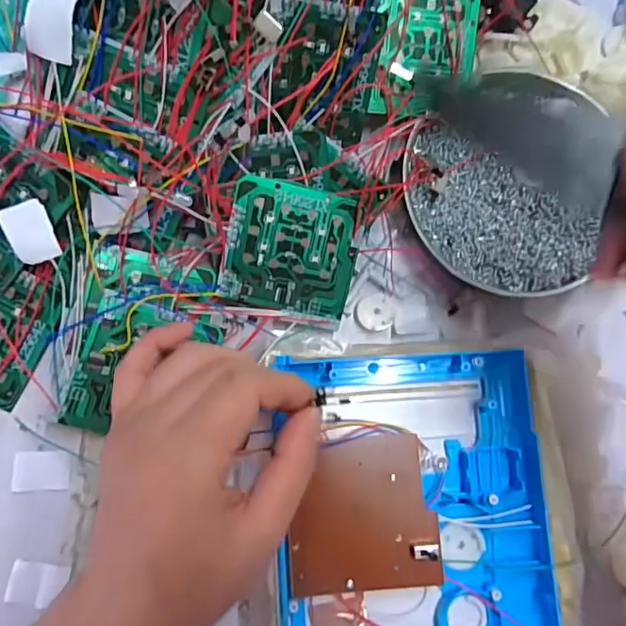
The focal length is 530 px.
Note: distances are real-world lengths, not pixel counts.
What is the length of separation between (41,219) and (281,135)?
12.7 centimetres

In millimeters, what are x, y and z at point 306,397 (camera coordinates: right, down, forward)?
(-3, 37, 231)

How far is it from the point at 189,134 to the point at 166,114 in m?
0.01

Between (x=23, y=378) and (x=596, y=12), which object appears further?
(x=596, y=12)

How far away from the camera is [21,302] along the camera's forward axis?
28.2 centimetres

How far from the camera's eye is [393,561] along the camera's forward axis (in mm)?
260

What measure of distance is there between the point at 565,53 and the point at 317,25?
0.565 ft

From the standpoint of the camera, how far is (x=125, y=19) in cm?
24.5

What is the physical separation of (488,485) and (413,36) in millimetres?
248

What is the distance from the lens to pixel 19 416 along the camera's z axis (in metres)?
0.29

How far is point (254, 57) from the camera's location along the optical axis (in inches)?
10.01

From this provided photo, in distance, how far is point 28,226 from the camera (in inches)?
10.29

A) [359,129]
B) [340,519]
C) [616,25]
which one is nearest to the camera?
[340,519]

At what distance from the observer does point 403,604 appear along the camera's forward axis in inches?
10.60

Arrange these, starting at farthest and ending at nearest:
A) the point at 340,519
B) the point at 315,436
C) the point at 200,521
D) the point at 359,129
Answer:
the point at 359,129 > the point at 340,519 > the point at 315,436 > the point at 200,521

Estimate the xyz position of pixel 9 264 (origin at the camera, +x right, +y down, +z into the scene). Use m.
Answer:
(-0.157, -0.025, 0.276)

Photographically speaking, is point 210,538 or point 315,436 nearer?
point 210,538

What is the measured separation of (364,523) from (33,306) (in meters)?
0.21

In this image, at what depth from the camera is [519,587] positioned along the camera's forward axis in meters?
0.27

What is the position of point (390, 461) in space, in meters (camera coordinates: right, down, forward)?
(0.039, 0.075, 0.270)

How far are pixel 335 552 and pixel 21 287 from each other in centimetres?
21.2

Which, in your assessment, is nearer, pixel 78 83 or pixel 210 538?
pixel 210 538

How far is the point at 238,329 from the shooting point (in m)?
0.31
